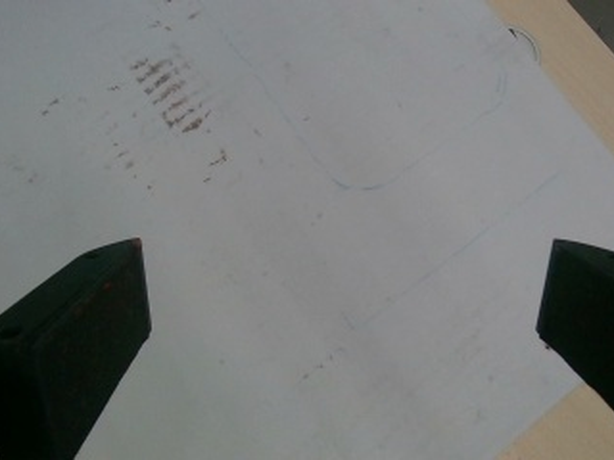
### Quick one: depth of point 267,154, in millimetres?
~313 mm

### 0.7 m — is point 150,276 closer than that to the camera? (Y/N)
Y

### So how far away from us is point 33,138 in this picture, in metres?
~0.300 m

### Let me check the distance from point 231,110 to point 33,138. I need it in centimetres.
~14.5 cm

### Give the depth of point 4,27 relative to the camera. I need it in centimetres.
~31.6 cm

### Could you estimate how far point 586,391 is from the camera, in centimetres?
~29.6 cm

